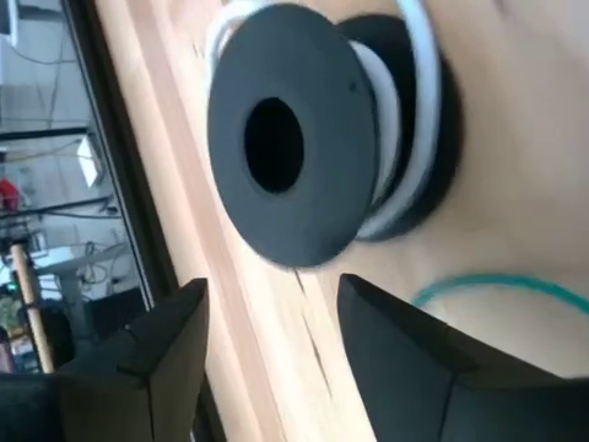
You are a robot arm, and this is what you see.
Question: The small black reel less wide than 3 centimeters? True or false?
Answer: False.

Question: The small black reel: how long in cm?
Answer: 7.5

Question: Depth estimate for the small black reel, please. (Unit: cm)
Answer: 11.3

